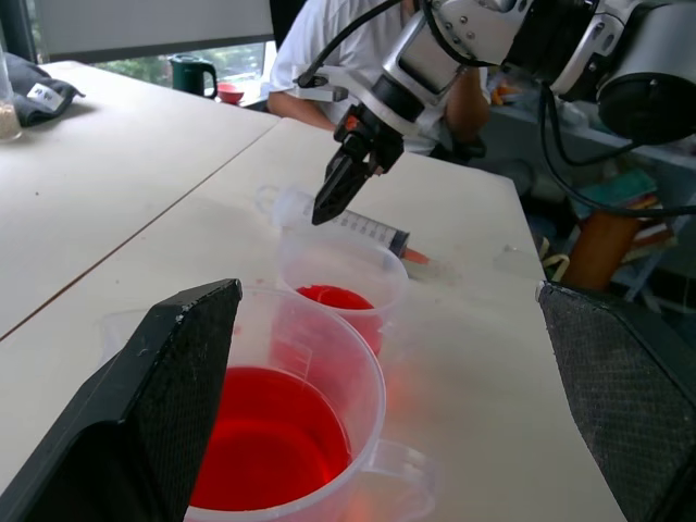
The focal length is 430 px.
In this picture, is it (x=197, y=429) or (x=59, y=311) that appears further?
(x=59, y=311)

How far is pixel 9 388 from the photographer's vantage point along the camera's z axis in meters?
0.229

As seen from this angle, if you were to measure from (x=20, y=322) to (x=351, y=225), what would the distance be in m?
0.257

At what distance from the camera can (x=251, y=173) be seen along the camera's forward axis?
0.507m

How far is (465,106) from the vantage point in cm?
102.6

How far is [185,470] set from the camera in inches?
2.72

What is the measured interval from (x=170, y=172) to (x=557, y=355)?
463mm

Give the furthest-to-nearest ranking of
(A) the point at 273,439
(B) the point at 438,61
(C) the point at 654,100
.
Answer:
(B) the point at 438,61 > (C) the point at 654,100 > (A) the point at 273,439

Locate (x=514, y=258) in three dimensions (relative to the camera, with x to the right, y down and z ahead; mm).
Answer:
(183, -6, 472)

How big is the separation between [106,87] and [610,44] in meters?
0.682

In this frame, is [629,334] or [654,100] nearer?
[629,334]

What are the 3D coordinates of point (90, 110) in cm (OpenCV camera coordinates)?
(-34.6, -20.6, 56.7)

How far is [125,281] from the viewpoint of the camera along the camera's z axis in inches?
12.39

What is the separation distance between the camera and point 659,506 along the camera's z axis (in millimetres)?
63

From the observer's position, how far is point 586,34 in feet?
0.881

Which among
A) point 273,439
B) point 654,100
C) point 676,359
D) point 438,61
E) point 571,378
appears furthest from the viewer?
point 438,61

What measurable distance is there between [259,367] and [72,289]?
186 mm

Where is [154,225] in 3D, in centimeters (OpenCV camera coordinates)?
(-17.3, -3.4, 38.0)

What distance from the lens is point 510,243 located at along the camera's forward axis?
500 millimetres

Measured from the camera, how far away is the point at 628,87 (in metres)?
0.262

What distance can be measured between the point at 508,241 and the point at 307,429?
0.376 meters

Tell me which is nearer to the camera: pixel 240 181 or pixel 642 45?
pixel 642 45

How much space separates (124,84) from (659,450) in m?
0.812
